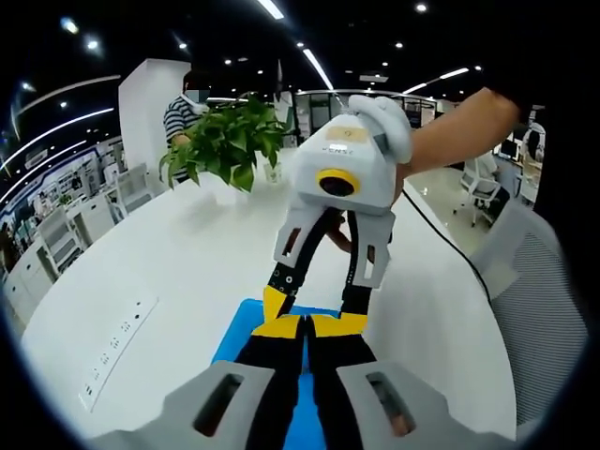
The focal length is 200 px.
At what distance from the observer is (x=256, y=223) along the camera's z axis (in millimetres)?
491

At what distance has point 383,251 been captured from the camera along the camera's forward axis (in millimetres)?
148

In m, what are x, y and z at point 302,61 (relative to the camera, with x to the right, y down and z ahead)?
(-0.048, -3.806, 3.420)

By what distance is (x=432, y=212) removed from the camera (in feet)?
1.588

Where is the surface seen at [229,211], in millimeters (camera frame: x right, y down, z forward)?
(-229, -45, 573)

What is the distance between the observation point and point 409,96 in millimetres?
4394

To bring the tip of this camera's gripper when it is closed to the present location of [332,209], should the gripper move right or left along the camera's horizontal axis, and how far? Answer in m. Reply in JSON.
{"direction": "right", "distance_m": 0.021}

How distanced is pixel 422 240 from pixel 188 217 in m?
0.653

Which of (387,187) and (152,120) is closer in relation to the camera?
(387,187)

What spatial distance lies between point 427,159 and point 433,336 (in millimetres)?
225

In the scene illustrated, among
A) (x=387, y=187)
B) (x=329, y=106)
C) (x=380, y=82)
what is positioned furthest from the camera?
(x=329, y=106)

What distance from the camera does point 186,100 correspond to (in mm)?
984

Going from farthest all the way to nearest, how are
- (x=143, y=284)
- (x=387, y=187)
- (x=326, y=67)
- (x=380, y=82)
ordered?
1. (x=380, y=82)
2. (x=326, y=67)
3. (x=143, y=284)
4. (x=387, y=187)

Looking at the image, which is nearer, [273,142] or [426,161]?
[426,161]

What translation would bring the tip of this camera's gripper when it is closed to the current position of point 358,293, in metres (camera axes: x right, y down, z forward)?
(0.039, -0.005, 0.030)

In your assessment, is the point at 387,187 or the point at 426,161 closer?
the point at 387,187

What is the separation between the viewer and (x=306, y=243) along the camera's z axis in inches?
6.60

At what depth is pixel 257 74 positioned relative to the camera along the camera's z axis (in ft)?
12.355

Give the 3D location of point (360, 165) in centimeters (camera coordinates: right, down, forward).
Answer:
(3.2, -3.4, 10.6)

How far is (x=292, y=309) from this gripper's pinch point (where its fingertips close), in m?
0.099

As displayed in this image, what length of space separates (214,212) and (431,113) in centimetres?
646.6

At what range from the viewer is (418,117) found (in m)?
4.507

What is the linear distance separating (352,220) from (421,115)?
639.9 cm

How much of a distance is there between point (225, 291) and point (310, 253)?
0.206 meters

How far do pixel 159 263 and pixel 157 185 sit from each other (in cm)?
271.6

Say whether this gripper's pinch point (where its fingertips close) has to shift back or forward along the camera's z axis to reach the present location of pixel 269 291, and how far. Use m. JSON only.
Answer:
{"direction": "forward", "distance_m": 0.048}

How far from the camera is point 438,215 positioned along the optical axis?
200.5cm
